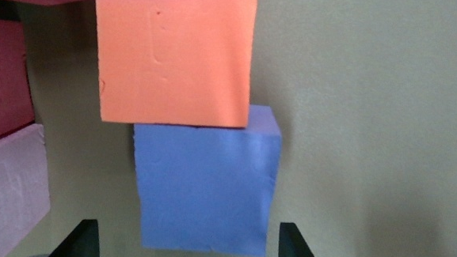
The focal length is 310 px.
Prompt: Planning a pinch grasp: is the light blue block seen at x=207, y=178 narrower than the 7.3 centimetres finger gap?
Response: yep

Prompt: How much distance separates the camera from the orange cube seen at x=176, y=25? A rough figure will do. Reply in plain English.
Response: Depth: 11 centimetres.

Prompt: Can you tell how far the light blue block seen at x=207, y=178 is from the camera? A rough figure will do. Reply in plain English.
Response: Around 13 centimetres.

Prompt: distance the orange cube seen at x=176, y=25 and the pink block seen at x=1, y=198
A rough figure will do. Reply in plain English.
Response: Just about 13 centimetres.

